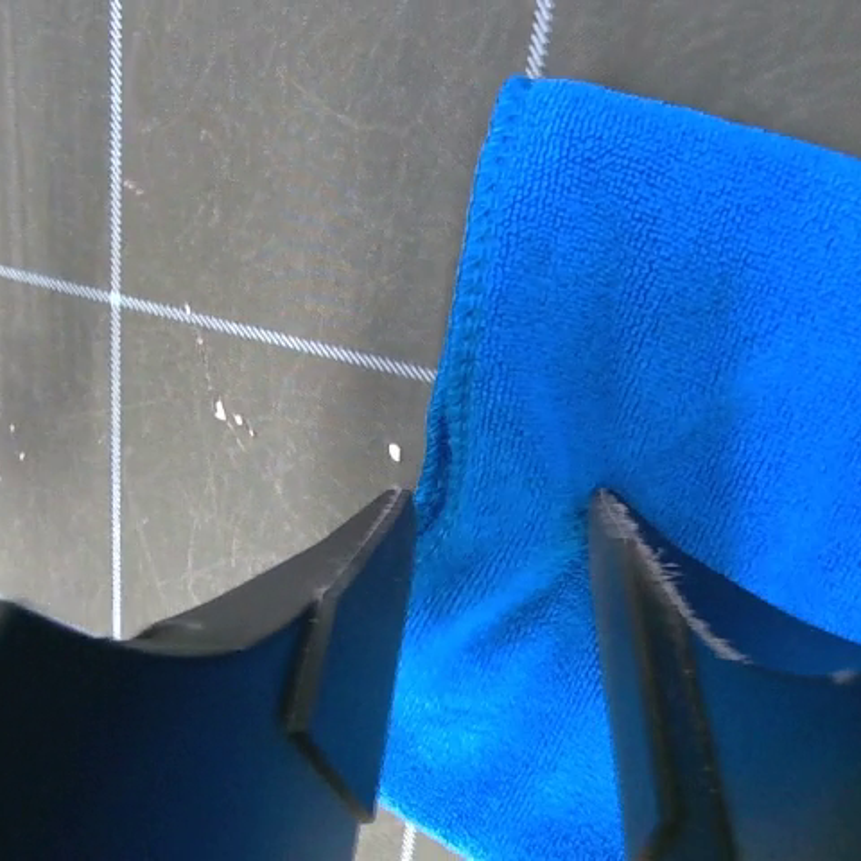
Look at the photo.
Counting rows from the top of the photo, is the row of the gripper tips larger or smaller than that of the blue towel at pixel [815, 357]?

larger

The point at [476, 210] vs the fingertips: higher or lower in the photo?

higher

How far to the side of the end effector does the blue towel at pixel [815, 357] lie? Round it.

6 cm right

